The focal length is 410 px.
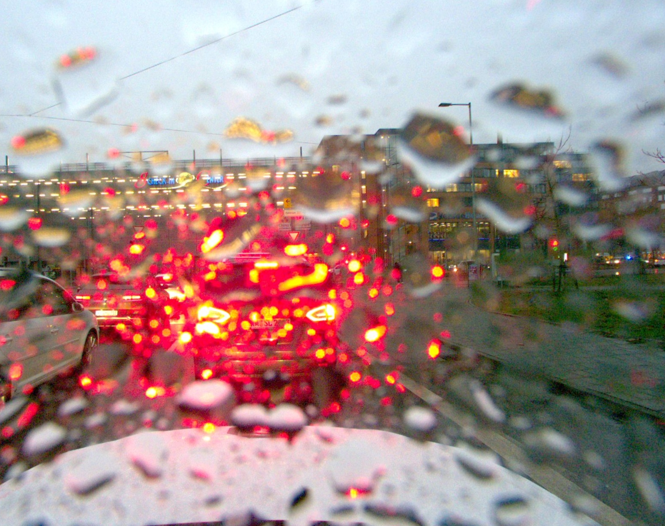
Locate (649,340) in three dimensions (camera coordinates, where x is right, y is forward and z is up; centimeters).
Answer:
(498, 784, -126)

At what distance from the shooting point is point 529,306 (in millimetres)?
13574

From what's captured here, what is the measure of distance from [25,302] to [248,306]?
2667 mm

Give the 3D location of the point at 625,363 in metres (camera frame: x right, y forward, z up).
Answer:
(3.93, 6.62, -1.38)

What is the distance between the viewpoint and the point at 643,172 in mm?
11016

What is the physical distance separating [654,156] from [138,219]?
2326cm

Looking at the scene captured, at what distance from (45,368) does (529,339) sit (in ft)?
26.6

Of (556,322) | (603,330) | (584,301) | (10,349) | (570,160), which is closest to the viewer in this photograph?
(10,349)

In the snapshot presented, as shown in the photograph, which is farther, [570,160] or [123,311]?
[570,160]

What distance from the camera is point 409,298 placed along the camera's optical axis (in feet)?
57.8

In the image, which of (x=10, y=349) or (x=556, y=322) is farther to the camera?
(x=556, y=322)

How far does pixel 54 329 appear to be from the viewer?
4.72 m

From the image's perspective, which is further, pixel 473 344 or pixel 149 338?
pixel 149 338

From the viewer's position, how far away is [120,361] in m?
9.02

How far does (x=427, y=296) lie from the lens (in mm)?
18477

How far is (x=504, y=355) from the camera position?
24.3 ft

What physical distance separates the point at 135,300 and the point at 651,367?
9.40 metres

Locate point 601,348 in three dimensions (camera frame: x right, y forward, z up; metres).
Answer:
(4.15, 7.55, -1.35)

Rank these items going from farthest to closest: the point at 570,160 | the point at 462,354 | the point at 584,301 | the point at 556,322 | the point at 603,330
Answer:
1. the point at 570,160
2. the point at 584,301
3. the point at 556,322
4. the point at 603,330
5. the point at 462,354

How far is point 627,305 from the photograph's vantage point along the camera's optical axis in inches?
534

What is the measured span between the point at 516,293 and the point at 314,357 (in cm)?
1522

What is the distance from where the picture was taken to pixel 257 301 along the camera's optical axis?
15.6 feet

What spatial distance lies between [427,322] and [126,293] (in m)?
7.48
